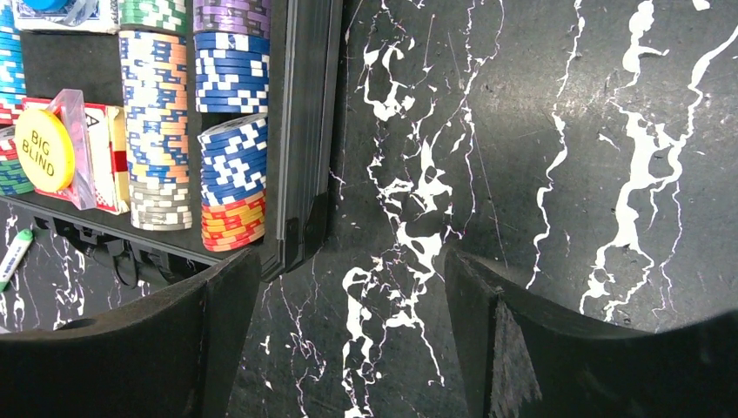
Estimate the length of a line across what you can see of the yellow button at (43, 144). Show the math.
Actual size ≈ 4.8 cm
Opposite edges: (36, 110), (54, 191)
Apparent size = √((54 − 36)² + (191 − 110)²) = 83 px
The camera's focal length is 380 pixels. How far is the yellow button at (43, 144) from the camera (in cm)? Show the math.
Depth = focal length × actual size ÷ apparent size = 380 × 4.8 ÷ 83 = 22.0 cm
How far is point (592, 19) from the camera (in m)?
0.169
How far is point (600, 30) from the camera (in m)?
0.168
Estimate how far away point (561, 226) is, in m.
0.189
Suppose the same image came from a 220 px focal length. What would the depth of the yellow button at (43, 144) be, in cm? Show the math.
Depth = focal length × actual size ÷ apparent size = 220 × 4.8 ÷ 83 = 12.7 cm
